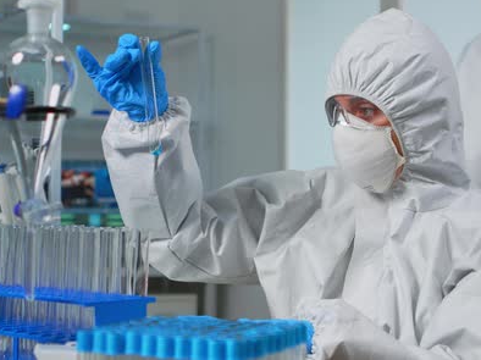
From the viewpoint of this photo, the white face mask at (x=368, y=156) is 2.43 m away.
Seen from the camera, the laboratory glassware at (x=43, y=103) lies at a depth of 1.77 m.
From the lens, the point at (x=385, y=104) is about 2.42 m away.
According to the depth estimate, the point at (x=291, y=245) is 2.56 m from the camera.
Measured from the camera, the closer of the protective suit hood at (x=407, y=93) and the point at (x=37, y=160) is the point at (x=37, y=160).
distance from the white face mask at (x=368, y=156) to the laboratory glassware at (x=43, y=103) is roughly 0.81 m
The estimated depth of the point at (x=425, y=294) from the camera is 2.34 m.
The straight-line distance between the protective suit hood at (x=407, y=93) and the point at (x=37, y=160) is 0.83 m.
